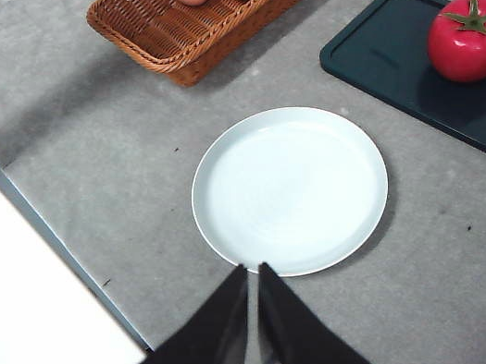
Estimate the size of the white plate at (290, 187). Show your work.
True size ≈ 18.3 cm
Edge pixels: (192, 191), (386, 191)
Size in pixels = 386 - 192 = 194 px
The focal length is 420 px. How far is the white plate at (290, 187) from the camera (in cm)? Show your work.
Depth = focal length · true size / size in pixels = 420 · 18.3 / 194 = 39.6 cm
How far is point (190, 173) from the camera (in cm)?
44.4
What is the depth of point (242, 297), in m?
0.100
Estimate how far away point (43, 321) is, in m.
0.390
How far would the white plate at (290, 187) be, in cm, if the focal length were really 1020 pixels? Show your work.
Depth = focal length · true size / size in pixels = 1020 · 18.3 / 194 = 96.2 cm
